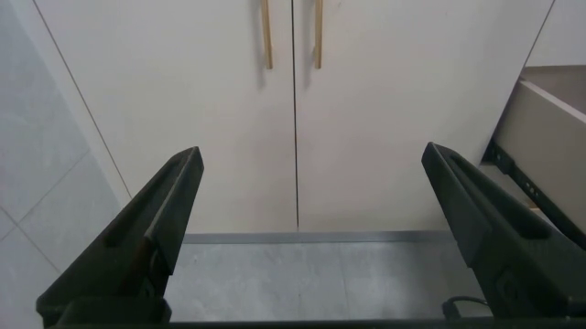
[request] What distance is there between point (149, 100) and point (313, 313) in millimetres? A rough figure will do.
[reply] 623 mm
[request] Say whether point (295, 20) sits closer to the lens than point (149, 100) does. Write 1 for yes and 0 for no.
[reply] 1
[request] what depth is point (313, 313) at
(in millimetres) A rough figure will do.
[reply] 753 mm
